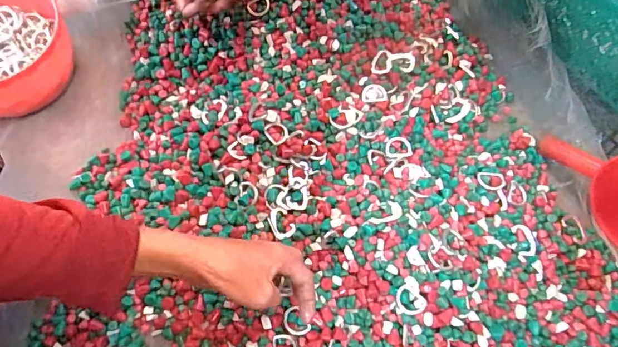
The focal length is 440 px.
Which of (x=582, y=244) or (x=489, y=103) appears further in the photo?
(x=489, y=103)

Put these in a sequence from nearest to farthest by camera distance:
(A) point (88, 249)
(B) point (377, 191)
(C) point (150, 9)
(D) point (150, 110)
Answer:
(A) point (88, 249) → (B) point (377, 191) → (D) point (150, 110) → (C) point (150, 9)

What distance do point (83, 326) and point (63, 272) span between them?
0.692 ft

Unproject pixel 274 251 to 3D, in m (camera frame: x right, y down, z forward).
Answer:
(-0.031, 0.070, 0.398)

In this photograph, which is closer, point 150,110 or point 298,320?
point 298,320

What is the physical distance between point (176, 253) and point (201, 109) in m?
0.309

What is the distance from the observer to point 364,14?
2.207ft

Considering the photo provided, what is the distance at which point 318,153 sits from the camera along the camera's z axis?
58.3 cm

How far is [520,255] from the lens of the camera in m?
0.536

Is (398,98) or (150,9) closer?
(398,98)

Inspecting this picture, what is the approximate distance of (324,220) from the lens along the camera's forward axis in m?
0.536

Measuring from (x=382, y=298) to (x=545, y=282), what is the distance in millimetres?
201

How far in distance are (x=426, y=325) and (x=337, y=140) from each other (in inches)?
10.00

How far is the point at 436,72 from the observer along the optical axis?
2.089 ft

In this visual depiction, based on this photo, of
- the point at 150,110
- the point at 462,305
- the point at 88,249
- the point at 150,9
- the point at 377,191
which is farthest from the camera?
the point at 150,9

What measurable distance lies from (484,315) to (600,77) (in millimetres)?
389

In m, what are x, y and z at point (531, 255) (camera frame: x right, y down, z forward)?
(0.270, 0.099, 0.537)

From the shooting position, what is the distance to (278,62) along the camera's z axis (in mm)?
655

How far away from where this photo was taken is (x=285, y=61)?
651 millimetres

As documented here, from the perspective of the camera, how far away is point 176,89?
2.075 ft

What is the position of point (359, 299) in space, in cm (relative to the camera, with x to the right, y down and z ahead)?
(5.9, 14.6, 51.5)

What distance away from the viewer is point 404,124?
60.0 cm

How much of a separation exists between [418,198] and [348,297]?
0.486 ft
